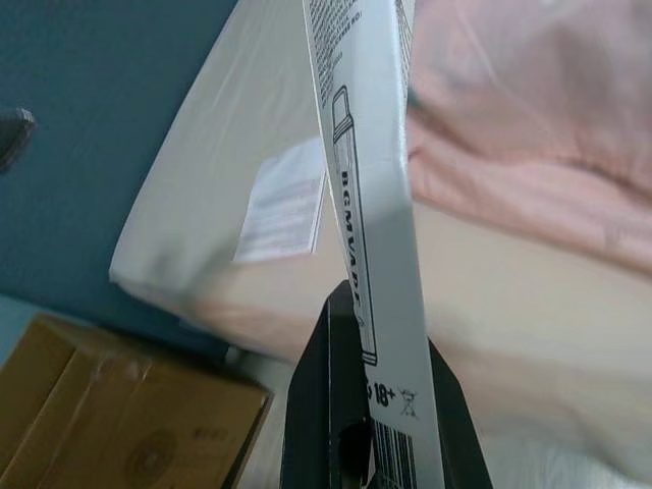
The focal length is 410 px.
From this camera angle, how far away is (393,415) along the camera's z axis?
0.06 meters

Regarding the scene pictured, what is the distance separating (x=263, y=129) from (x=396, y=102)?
59.6 cm

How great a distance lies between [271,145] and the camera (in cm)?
58.3

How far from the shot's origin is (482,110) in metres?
0.29

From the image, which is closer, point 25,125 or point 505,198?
point 25,125

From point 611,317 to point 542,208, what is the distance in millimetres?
85

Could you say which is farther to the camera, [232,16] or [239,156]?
[232,16]

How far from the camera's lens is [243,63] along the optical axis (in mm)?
785

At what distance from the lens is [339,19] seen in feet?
0.23

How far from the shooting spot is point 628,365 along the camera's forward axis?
0.24 metres

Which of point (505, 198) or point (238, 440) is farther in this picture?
point (238, 440)

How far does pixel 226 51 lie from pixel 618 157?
0.78 meters

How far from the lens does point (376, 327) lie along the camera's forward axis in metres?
0.07

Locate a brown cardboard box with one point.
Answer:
(111, 418)

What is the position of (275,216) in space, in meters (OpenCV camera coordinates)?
(-0.061, -0.027, 0.483)

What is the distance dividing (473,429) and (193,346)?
0.87 m

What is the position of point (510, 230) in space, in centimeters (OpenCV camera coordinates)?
(14.2, -0.7, 31.8)

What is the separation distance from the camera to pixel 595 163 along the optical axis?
0.26 m
